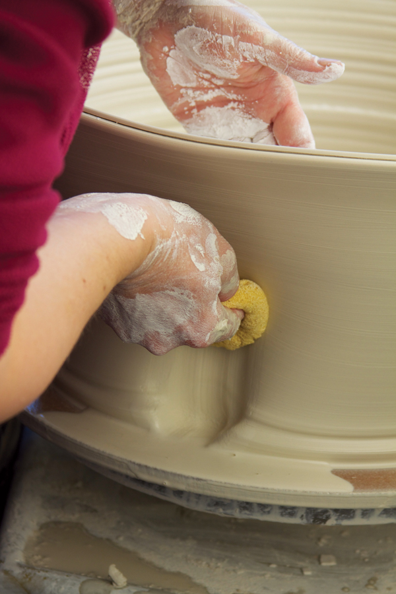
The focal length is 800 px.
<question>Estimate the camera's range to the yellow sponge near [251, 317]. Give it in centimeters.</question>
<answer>54.0</answer>
